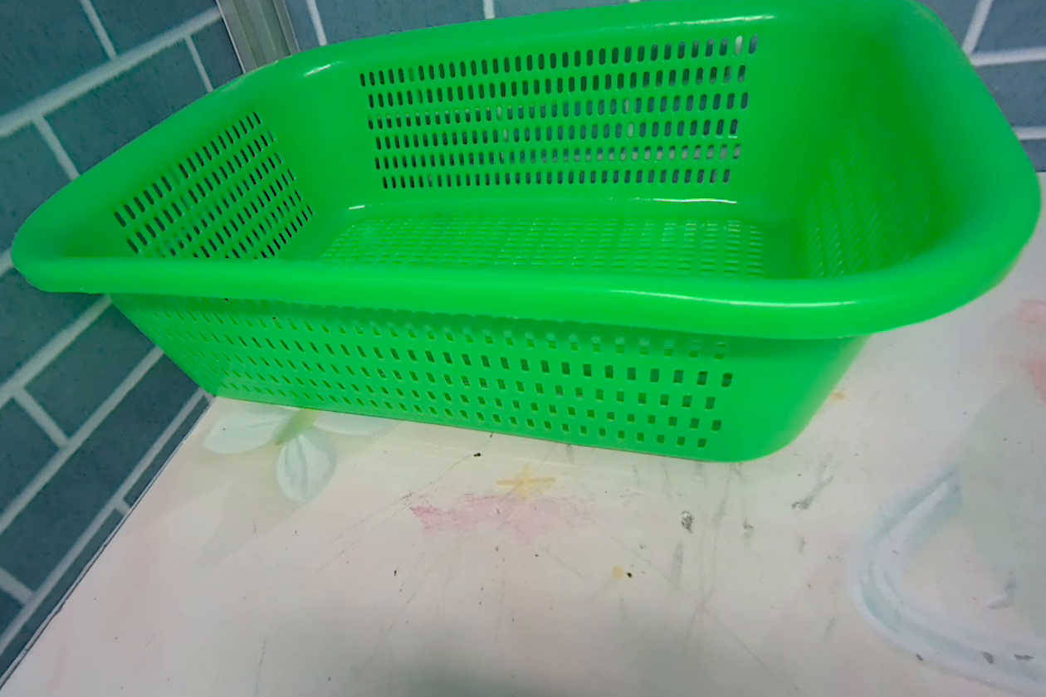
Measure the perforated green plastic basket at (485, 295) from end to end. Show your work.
True span ≈ 30.7 cm
Opposite edges: (74, 292), (1041, 197)
Span in pixels = √((1041 - 74)² + (292 - 197)²) = 972 px
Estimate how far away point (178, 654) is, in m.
0.20
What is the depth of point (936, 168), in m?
0.17
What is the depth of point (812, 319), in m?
0.13
